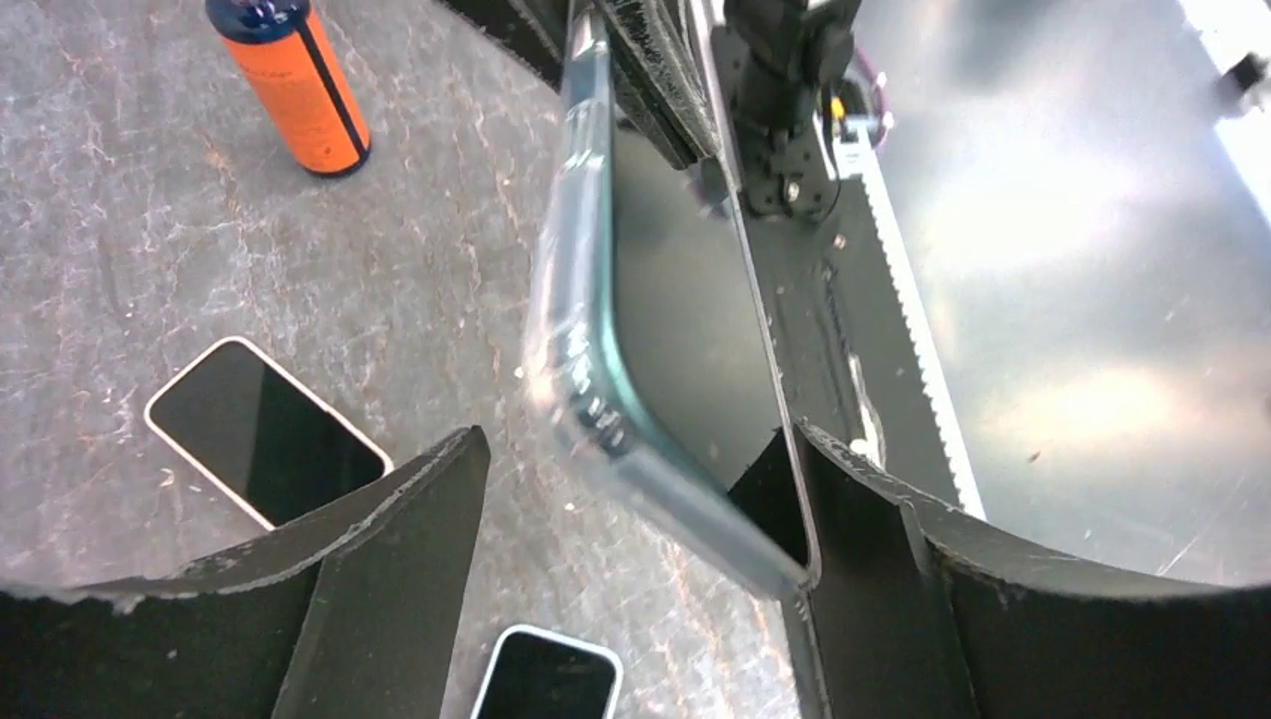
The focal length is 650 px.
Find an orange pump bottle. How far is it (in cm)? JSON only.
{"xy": [272, 30], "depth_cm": 37.4}
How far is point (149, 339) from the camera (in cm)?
43.2
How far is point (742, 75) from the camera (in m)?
0.510
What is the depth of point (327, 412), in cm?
41.3
